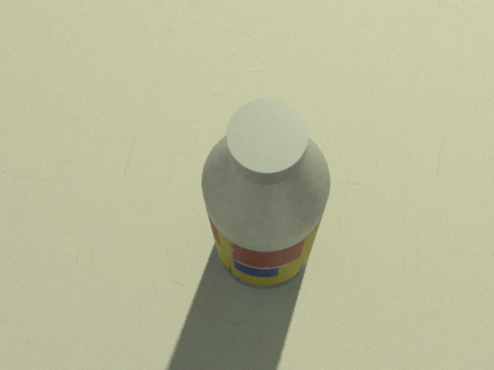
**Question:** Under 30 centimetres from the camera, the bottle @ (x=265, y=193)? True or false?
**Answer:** true

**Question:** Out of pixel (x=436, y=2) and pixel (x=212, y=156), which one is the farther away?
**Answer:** pixel (x=436, y=2)

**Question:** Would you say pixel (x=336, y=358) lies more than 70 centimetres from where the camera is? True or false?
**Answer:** false

